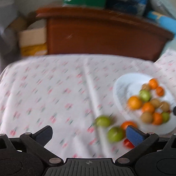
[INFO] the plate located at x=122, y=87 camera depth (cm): 30
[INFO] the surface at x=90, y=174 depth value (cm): 5
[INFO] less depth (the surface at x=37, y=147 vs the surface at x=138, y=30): surface at x=37, y=147
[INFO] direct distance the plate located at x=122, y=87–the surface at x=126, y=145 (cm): 15
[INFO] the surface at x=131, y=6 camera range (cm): 45
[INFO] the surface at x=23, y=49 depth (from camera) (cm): 46
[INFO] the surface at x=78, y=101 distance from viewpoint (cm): 26
